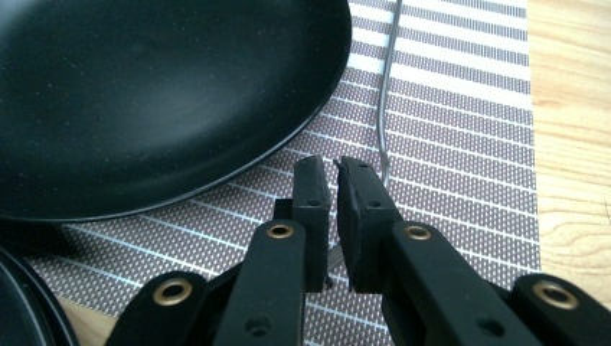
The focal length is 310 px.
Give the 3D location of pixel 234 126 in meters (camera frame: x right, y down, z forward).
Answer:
(-0.032, -0.022, 0.143)

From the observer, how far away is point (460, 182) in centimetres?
14.7

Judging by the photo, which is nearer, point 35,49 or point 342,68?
point 342,68

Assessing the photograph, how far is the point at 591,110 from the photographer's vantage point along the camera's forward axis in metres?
0.171

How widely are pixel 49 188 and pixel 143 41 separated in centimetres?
9.3

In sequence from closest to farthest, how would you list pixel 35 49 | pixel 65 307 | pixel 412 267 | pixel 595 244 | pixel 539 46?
pixel 412 267
pixel 65 307
pixel 595 244
pixel 35 49
pixel 539 46

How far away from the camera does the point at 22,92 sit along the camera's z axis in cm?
15.0

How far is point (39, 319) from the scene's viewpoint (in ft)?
0.266

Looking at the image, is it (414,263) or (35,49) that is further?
(35,49)

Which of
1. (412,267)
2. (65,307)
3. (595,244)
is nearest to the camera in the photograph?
(412,267)

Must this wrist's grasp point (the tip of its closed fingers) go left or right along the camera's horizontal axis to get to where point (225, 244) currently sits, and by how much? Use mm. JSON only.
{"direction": "left", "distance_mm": 42}

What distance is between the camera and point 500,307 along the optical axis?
51 millimetres

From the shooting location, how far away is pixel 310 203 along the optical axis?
8.0 cm

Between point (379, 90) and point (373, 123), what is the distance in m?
0.023

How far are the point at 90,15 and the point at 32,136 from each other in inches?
3.26

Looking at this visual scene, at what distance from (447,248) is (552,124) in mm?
148

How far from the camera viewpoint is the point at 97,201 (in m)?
0.113

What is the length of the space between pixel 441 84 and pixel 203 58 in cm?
13.1

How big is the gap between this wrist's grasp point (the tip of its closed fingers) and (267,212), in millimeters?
36

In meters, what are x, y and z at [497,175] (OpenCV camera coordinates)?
(0.093, 0.001, 0.149)

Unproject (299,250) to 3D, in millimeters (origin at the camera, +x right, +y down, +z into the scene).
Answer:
(-1, 16, 66)

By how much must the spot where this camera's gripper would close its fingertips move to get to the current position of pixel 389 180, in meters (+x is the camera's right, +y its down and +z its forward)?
(0.031, -0.005, 0.033)

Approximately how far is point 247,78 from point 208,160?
0.055 m

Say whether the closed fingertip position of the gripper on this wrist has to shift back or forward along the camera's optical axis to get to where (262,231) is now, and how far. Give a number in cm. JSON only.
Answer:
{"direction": "back", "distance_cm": 4.1}

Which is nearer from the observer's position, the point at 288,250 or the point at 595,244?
the point at 288,250

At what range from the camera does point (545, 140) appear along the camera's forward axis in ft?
0.525

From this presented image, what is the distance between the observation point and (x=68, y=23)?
6.80 inches
